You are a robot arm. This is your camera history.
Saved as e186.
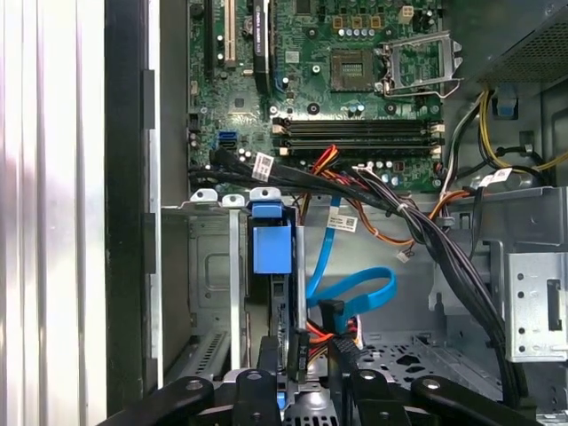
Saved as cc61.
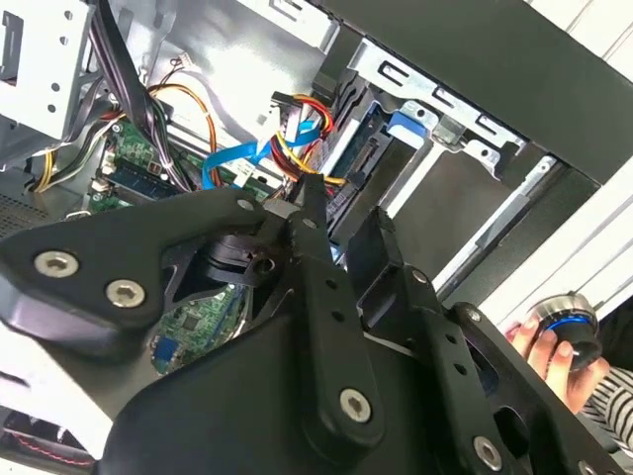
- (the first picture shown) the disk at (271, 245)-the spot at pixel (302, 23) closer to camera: the disk at (271, 245)
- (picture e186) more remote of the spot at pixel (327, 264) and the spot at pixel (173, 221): the spot at pixel (327, 264)
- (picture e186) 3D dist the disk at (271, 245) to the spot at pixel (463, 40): 26.7 cm
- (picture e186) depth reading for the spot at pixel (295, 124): 33.2 cm
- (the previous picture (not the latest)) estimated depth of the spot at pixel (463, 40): 31.0 cm
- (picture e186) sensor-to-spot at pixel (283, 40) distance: 34.1 cm
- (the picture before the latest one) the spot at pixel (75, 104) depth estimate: 35.2 cm
